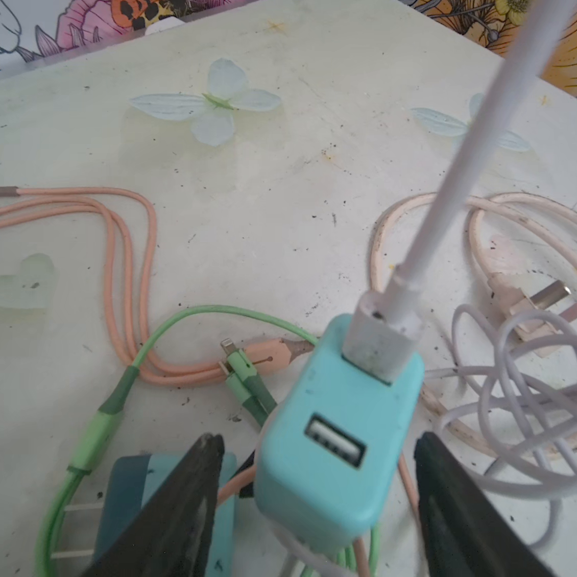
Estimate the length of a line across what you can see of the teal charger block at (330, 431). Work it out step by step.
Real size ≈ 2.5 cm
Endpoints: (282, 404), (395, 468)
Apparent size = √((395 − 282)² + (468 − 404)²) = 130 px
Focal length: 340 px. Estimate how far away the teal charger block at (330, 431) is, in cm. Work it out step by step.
Depth = focal length × real size / apparent size = 340 × 2.5 / 130 = 6.5 cm
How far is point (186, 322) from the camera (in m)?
0.18
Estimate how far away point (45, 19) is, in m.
0.30
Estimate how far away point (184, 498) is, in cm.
7.3
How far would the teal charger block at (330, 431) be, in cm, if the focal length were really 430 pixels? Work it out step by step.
Depth = focal length × real size / apparent size = 430 × 2.5 / 130 = 8.3 cm
